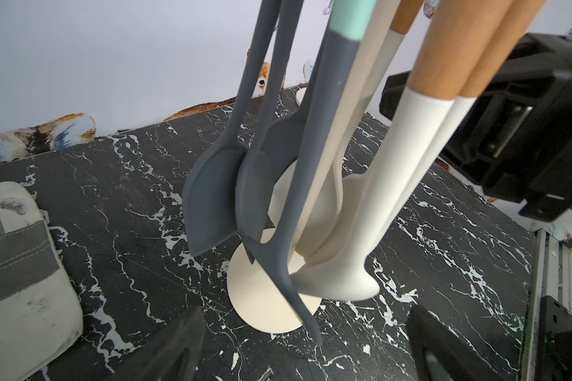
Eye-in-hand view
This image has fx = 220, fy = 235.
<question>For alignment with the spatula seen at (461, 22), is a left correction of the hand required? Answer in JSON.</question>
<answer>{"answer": false}</answer>
